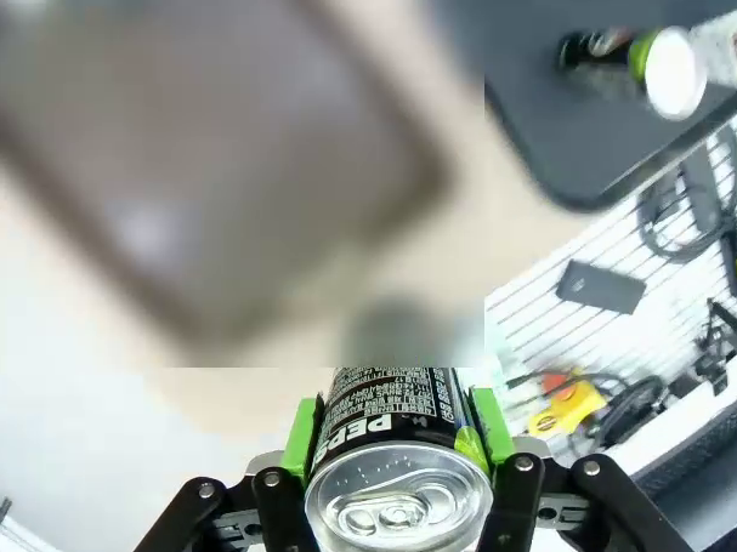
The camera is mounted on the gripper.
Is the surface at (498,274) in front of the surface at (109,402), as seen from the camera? yes
